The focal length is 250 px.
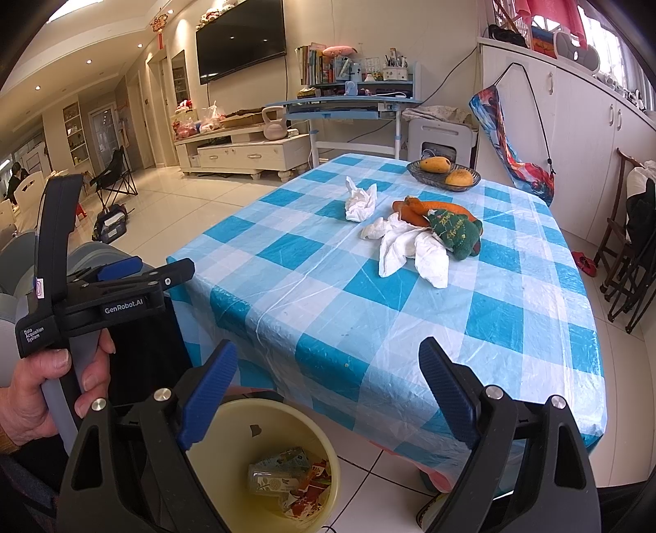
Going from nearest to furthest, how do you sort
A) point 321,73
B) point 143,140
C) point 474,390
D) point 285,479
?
point 474,390, point 285,479, point 321,73, point 143,140

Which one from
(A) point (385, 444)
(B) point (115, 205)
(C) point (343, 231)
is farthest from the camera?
(B) point (115, 205)

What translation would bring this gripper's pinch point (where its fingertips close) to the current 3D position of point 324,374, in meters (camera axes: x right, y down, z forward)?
(-0.004, 0.037, 0.048)

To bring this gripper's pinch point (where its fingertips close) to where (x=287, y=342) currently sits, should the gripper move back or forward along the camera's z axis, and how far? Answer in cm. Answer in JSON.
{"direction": "forward", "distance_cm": 5.5}

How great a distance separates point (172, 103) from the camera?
7.933 feet

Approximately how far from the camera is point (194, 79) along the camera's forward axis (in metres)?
1.879

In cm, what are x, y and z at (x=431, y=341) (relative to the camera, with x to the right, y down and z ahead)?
(4.6, 2.9, 10.2)

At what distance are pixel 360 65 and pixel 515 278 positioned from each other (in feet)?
5.371

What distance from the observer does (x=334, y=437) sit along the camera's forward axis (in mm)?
468

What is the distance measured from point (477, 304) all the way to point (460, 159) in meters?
1.237

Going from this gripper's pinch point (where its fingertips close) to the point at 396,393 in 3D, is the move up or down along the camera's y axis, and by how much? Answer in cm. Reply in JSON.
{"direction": "down", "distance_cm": 4.0}

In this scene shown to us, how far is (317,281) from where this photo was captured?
229mm

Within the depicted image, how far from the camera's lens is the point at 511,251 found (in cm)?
24.9

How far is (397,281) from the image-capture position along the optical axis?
222mm

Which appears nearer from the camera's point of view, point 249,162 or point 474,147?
point 474,147

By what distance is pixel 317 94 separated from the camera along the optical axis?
1313 millimetres

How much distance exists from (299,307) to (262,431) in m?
0.304

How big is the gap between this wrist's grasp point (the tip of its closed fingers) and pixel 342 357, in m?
0.043

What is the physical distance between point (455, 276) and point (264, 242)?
0.211m

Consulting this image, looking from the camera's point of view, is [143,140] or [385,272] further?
[143,140]

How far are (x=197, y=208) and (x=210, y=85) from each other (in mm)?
1547

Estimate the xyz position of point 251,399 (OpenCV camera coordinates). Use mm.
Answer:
(-104, 170, 304)

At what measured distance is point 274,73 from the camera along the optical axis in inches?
58.77

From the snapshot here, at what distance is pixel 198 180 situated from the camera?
2090 mm

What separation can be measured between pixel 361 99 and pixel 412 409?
119.0cm

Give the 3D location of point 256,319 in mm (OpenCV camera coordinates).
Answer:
(-59, 36, 200)

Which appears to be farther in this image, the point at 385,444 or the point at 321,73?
the point at 321,73
